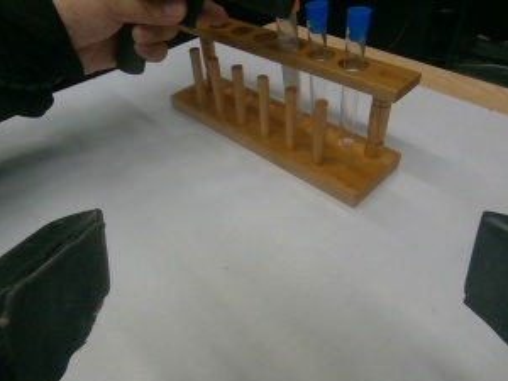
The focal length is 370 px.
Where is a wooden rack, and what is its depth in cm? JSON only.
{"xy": [292, 138], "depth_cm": 30.9}
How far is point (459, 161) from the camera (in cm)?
31.9
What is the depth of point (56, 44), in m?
0.273
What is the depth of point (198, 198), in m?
0.306
